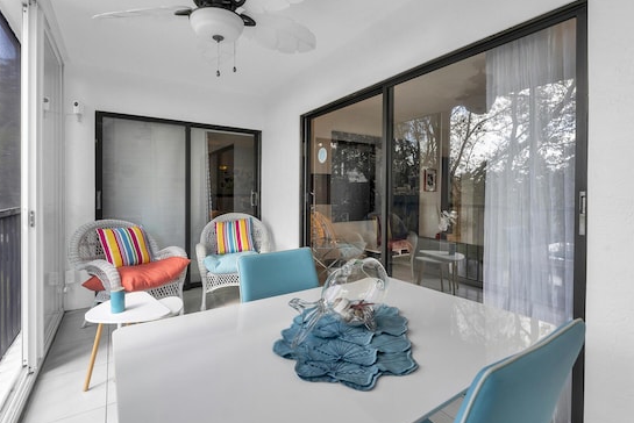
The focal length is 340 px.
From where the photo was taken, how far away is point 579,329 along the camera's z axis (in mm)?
722

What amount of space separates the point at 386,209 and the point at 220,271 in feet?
5.94

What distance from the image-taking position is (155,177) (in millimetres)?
4002

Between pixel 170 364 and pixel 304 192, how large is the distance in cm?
292

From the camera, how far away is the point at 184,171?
4163mm

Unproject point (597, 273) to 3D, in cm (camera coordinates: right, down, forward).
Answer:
(121, 27, 147)

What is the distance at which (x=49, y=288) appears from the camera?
2.77 m

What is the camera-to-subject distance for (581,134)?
5.00 feet

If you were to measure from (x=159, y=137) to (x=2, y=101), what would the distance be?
6.51 feet

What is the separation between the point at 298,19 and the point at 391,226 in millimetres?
1763

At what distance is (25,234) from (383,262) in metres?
2.48

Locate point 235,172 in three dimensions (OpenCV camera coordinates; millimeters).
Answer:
(-1089, -525, 4521)

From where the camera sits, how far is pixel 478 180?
6.70 ft

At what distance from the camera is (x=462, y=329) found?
123cm

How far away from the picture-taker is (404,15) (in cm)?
238

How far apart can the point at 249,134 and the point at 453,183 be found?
10.2 feet

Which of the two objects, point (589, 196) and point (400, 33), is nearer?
point (589, 196)

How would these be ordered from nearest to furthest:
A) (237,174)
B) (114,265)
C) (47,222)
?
(47,222) → (114,265) → (237,174)

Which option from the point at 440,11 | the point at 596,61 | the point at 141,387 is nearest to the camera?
the point at 141,387

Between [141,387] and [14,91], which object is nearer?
[141,387]

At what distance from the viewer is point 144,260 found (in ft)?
11.2

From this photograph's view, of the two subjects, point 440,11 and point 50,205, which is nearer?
point 440,11

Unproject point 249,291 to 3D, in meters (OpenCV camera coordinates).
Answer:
(-0.33, 0.39, 1.69)
